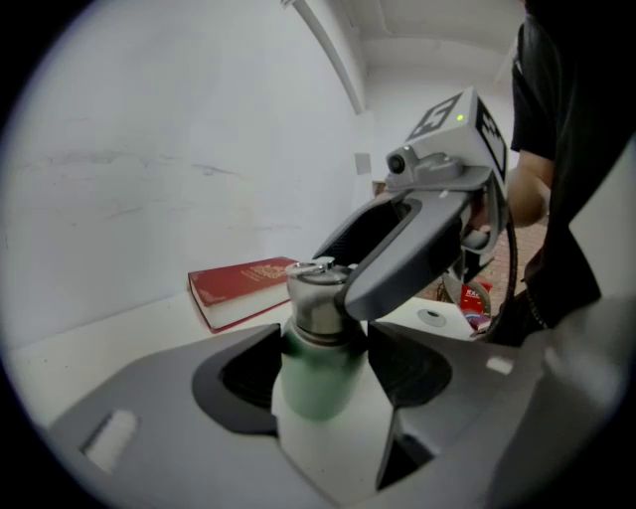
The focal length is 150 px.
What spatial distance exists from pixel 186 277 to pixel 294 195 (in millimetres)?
490

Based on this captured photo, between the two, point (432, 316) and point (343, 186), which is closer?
point (432, 316)

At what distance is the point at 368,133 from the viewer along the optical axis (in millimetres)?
1299

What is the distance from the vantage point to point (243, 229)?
16.24 inches

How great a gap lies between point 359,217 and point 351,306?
9.7 centimetres

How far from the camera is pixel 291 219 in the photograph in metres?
0.61

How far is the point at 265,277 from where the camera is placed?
306mm

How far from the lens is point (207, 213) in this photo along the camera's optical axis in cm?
30.6

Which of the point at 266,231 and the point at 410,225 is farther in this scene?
the point at 266,231

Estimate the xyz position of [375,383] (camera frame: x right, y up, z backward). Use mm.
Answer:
(66, -155, -140)

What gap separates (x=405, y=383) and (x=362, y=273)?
70 millimetres

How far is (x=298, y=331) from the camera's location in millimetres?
97

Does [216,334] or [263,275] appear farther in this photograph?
[263,275]

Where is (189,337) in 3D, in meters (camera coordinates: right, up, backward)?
(-0.197, -0.128, -0.167)

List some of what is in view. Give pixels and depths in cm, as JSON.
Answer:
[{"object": "pale green bottle", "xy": [315, 376], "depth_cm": 9.1}]

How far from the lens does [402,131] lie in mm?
1196

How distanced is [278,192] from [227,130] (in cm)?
26.5

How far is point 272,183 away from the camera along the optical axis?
481 mm
